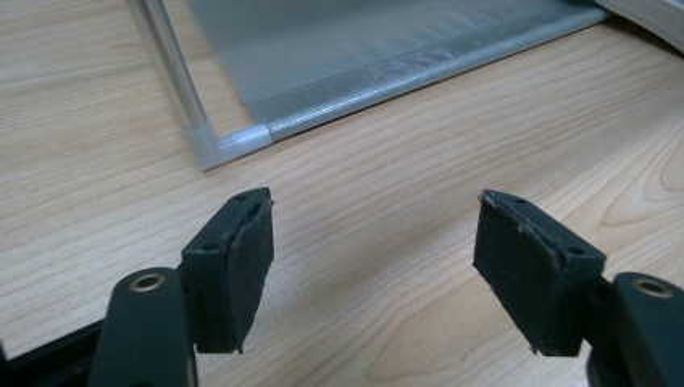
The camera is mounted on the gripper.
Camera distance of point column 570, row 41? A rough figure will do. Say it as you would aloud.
Twenty-four centimetres

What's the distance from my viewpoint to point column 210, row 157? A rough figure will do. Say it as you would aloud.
Sixteen centimetres

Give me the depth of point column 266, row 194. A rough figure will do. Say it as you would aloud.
Ten centimetres

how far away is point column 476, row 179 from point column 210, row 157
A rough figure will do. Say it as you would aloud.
Thirteen centimetres

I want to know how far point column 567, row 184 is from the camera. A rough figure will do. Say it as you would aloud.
Seventeen centimetres

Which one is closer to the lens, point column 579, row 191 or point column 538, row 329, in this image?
Point column 538, row 329

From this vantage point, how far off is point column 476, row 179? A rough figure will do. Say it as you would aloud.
Seventeen centimetres

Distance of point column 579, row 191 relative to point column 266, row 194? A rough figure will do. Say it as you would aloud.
Sixteen centimetres

